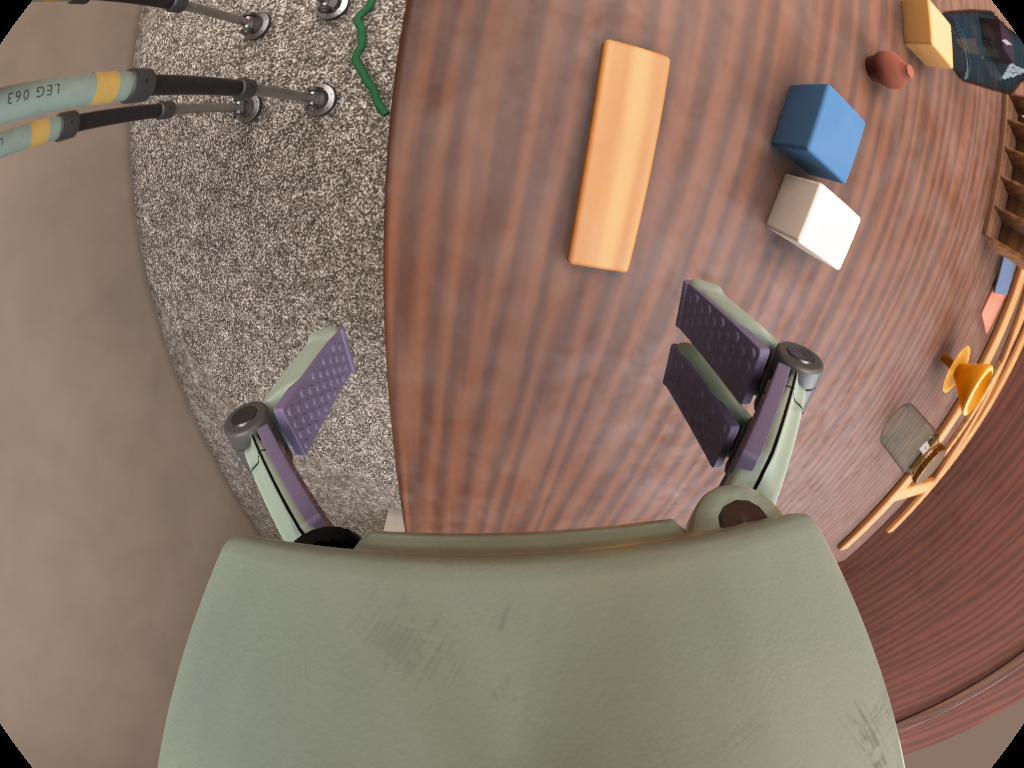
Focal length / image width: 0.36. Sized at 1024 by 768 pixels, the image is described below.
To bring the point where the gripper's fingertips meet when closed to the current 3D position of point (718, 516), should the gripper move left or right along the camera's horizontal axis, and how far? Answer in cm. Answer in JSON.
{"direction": "right", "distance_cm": 2.8}

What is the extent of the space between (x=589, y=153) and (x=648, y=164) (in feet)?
0.13

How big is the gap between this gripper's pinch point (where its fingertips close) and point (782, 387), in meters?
0.09

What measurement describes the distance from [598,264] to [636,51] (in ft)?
0.50

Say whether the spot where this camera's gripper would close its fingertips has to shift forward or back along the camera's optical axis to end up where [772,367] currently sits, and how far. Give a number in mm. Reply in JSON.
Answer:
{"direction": "back", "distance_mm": 51}

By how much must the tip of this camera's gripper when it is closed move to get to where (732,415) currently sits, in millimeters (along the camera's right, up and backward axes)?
(66, -26, 32)

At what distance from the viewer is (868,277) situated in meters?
0.24

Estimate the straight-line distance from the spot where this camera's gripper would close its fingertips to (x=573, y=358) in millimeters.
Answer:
179

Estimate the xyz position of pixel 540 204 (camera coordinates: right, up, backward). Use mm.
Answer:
(19, 120, -228)

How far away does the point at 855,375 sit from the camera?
31.9 centimetres

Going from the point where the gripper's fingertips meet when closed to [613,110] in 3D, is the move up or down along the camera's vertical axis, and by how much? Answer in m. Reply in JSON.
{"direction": "up", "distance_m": 0.151}

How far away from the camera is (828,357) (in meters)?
0.30

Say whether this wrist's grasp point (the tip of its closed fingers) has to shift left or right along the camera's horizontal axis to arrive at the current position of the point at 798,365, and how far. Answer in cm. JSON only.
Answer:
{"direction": "right", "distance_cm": 6.9}

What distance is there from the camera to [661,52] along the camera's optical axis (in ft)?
0.52

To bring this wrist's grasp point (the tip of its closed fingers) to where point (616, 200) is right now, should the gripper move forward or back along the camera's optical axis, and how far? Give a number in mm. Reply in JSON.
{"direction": "forward", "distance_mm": 85}

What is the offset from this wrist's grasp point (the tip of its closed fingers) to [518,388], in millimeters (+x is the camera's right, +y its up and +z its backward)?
(6, -20, -188)

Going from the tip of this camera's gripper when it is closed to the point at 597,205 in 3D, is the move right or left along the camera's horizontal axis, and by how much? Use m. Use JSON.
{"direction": "right", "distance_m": 0.055}

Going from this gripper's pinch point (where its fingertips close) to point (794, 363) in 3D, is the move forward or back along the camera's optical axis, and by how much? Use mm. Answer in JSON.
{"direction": "back", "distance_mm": 58}

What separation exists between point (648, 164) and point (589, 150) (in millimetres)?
40

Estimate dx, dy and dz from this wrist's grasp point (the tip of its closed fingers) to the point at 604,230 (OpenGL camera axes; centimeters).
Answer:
(6.2, 8.5, -9.7)
